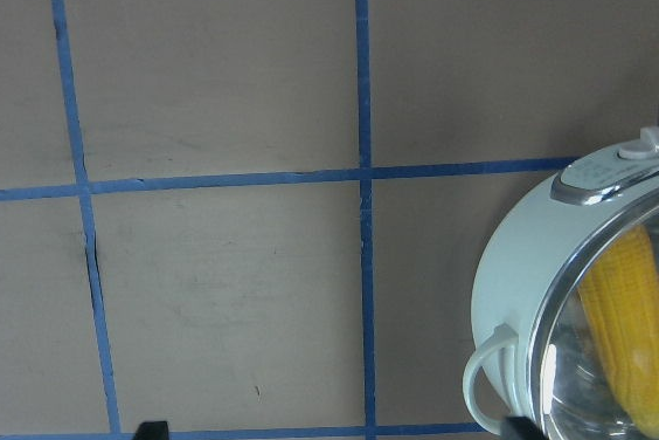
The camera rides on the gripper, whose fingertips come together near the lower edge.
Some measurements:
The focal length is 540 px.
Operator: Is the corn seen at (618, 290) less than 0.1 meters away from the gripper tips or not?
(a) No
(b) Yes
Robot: (a) No
